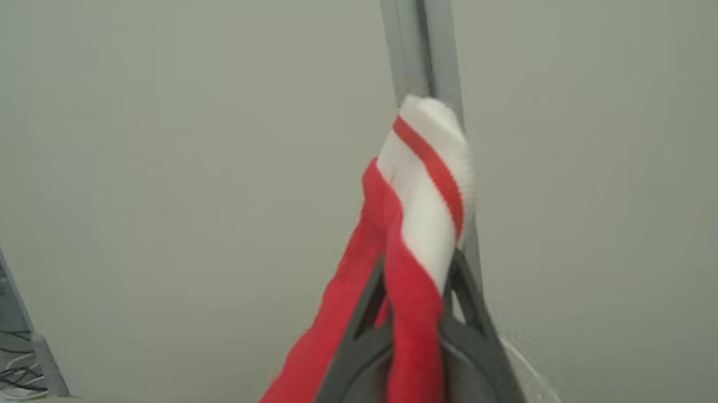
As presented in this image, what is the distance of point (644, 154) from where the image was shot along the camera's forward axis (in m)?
0.45

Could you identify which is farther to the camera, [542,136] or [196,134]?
[196,134]

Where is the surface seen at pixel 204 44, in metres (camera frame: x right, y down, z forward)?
(-0.189, -0.194, 0.636)

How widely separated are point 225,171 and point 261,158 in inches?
2.55

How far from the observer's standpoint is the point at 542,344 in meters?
0.56

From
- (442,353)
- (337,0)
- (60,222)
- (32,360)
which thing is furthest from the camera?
(32,360)

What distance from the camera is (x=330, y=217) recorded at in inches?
25.19

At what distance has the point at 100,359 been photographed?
98.4cm

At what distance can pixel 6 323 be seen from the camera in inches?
57.35

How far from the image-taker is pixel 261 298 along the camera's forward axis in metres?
0.74

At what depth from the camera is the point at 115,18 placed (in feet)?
2.25

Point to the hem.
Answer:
[424,220]

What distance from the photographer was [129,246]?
829 mm

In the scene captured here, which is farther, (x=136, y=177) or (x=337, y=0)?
(x=136, y=177)

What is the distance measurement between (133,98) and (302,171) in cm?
27.3

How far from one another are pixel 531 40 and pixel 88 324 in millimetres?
917

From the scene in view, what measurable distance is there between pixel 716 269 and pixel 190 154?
0.65 m

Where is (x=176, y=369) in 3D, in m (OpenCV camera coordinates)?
(-0.320, 0.298, 0.891)
